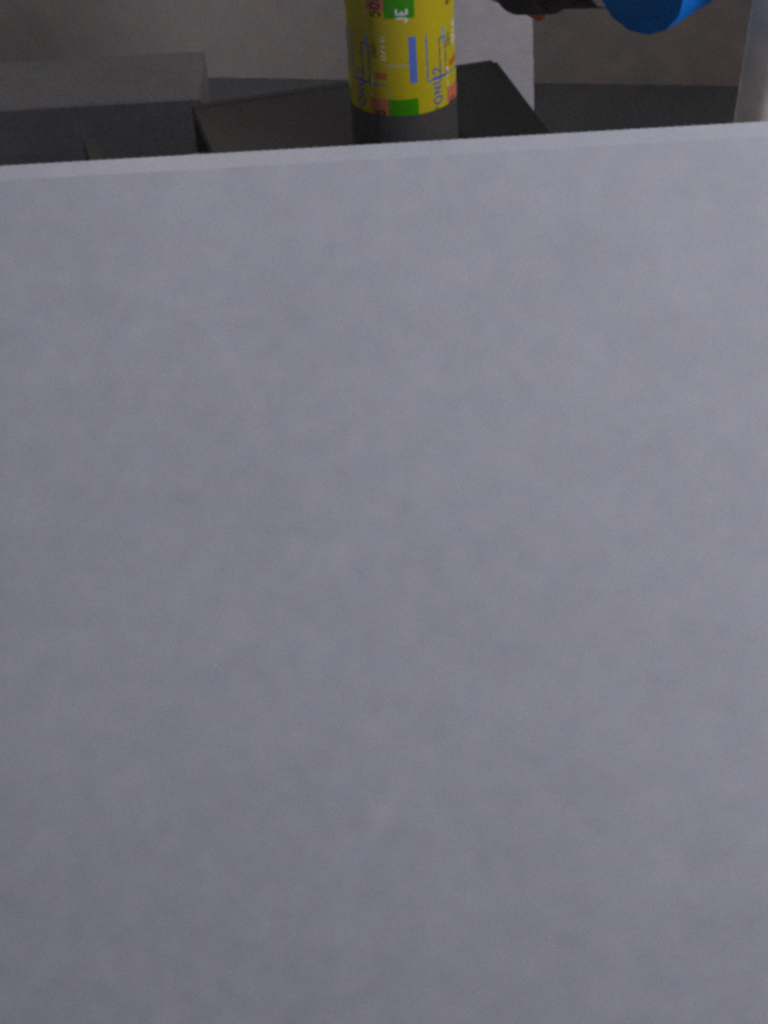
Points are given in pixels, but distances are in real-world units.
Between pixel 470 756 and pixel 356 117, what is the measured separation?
596 mm

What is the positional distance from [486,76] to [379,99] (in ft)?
0.626

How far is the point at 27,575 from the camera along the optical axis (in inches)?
58.97

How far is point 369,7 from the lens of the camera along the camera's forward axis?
1851 millimetres

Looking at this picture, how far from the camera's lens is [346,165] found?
1345 mm

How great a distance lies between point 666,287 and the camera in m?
1.394

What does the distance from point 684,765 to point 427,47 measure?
629mm

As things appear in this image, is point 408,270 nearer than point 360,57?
Yes

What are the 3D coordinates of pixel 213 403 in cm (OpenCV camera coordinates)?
(-10.4, -6.6, 143.0)

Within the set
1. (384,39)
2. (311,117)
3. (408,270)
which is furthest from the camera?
(311,117)

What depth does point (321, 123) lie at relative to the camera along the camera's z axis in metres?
1.988

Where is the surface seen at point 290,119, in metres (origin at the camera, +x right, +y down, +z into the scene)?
(-0.080, -0.334, 1.998)

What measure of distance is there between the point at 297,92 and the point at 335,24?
2971 mm

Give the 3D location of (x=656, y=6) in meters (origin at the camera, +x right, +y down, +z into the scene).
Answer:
(0.224, -0.416, 1.933)

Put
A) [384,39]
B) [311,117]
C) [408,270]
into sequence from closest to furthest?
[408,270] < [384,39] < [311,117]

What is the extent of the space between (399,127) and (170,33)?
3.224 m

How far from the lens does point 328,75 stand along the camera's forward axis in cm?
500.7

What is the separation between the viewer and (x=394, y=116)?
1.897m

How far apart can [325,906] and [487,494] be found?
0.363m

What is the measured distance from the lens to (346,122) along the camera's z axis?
198.7cm

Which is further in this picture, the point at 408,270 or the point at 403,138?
the point at 403,138

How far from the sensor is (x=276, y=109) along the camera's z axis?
2.016m
